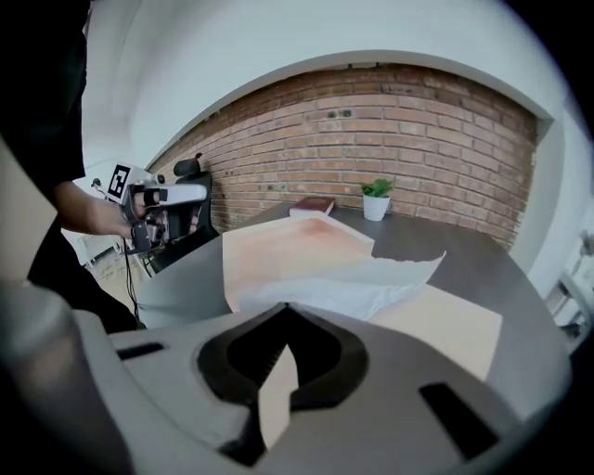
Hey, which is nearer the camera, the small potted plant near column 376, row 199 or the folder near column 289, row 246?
The folder

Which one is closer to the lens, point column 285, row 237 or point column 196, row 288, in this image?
Point column 196, row 288

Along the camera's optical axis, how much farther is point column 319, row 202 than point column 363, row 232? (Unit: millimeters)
About 175 mm

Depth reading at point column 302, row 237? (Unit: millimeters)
About 424 mm

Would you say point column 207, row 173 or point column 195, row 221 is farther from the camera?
Point column 207, row 173

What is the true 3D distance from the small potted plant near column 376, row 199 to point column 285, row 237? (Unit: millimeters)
About 377 mm

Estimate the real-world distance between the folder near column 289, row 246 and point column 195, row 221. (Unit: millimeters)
About 240 mm

